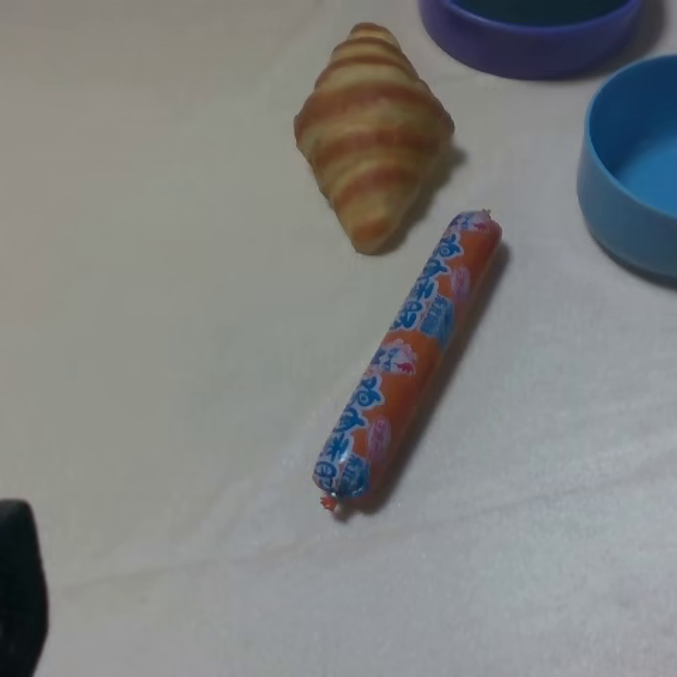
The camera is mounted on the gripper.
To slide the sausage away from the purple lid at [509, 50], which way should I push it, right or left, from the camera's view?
Left
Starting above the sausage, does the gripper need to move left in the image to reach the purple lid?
No
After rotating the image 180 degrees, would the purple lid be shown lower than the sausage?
Yes
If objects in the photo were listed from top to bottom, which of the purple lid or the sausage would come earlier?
The purple lid
